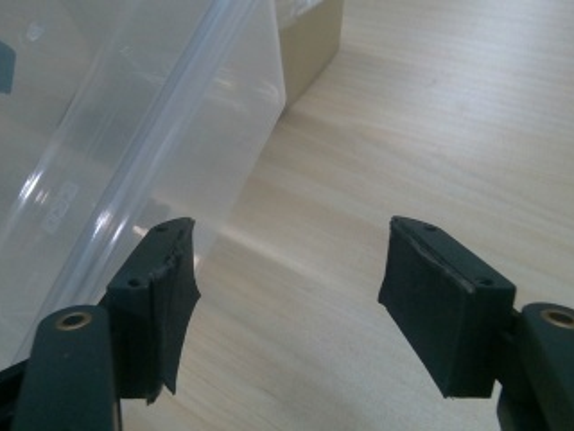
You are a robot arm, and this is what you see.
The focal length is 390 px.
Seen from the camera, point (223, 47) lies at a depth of 10.8 centimetres.
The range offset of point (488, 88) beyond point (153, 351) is 19.4 centimetres.
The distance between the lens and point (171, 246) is 8.2 centimetres.
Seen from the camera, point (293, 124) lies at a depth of 25.2 centimetres.
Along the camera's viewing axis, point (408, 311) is 9.2 centimetres out.
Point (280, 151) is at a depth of 23.8 centimetres.
